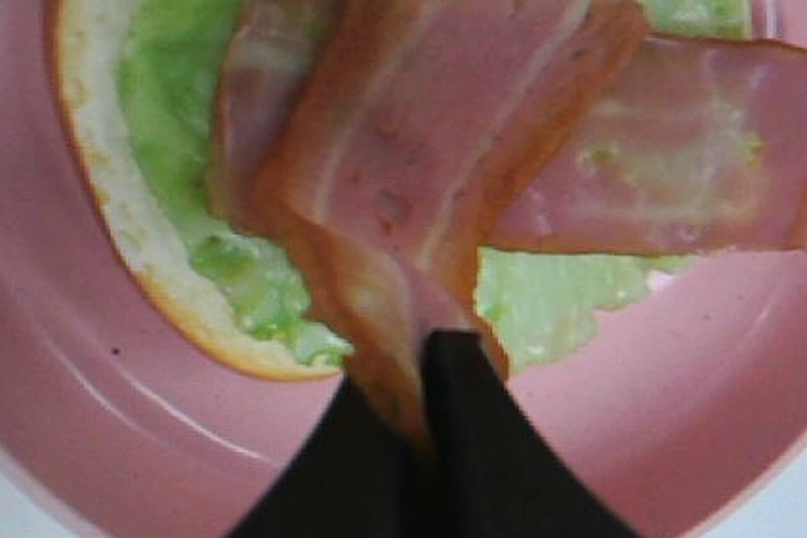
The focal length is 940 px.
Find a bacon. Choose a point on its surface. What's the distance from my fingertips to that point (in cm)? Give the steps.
Where the fingertips would meet: pixel (411, 402), depth ≈ 12.1 cm
Bacon: pixel (489, 20), depth ≈ 14.8 cm
Ahead = object depth - fingertip depth = 14.8 - 12.1 = 2.7 cm
Right of the fingertips ≈ 1.2 cm
Down from the fingertips ≈ -5.3 cm
Straight-line distance = √(ahead² + right² + down²) = √(2.7² + 1.2² + (-5.3)²) = 6.1 cm
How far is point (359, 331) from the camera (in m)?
0.112
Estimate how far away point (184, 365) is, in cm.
18.4
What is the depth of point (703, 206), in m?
0.181
